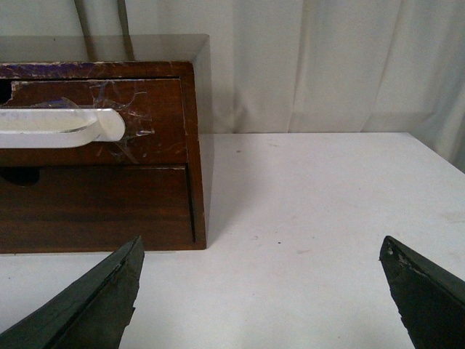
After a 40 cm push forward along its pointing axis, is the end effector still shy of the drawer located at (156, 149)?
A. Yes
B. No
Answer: B
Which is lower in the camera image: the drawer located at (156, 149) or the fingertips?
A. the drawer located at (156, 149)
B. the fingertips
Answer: B
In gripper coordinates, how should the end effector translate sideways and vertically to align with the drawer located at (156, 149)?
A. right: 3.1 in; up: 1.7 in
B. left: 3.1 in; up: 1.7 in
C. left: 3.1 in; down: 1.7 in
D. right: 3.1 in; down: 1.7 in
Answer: C
